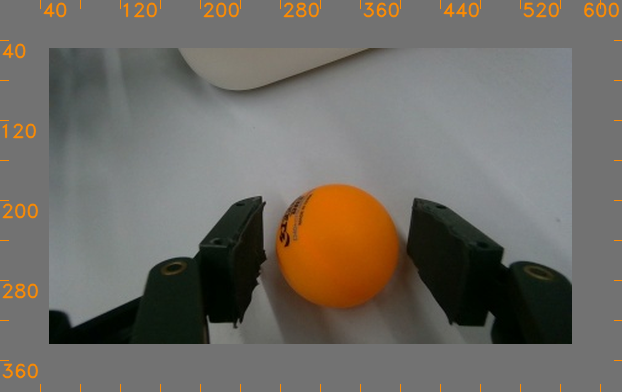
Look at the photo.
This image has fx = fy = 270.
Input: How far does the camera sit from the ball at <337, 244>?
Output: I'd say 7.4 cm.
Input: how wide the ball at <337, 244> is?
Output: Maybe 3.8 cm.
